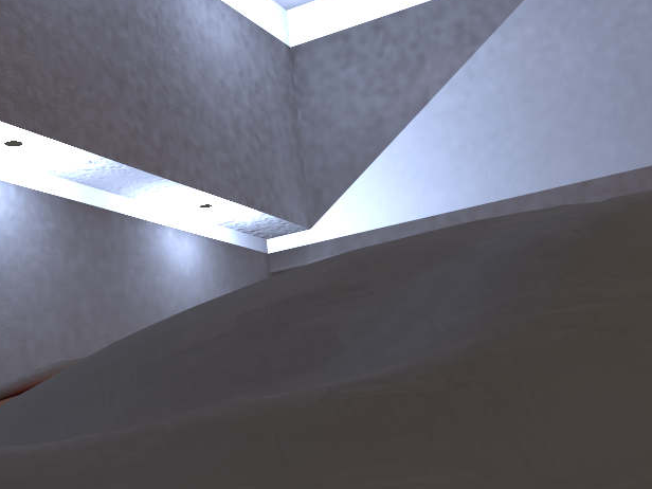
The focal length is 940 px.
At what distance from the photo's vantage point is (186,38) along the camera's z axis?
3.45m

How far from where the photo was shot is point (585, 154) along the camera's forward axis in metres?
3.53

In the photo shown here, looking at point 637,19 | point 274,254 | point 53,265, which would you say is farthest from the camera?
point 274,254

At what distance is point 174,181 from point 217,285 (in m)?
0.64

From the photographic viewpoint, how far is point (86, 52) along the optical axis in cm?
291

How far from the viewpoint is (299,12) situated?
4.22 m

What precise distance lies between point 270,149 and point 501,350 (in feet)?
11.8

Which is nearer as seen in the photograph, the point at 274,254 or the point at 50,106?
the point at 50,106

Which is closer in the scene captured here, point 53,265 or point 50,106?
point 50,106

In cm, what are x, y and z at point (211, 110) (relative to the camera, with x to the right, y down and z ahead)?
(-42, -49, 350)

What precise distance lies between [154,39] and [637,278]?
10.2 ft

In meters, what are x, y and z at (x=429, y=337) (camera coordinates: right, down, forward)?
(0.03, 0.03, 0.31)

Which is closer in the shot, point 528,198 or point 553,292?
point 553,292

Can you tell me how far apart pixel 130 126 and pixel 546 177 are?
1571 mm

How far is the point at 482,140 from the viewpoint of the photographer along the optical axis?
373 cm

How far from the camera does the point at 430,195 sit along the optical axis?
380cm

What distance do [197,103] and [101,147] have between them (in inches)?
24.7

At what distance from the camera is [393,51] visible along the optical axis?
3975mm

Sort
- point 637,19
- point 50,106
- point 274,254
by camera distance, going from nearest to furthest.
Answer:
point 50,106, point 637,19, point 274,254

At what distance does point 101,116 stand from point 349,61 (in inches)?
57.4

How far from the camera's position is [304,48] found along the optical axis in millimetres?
4184

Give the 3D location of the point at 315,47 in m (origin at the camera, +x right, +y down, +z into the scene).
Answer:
(-0.04, -0.86, 4.16)

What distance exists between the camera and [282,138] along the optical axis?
396cm
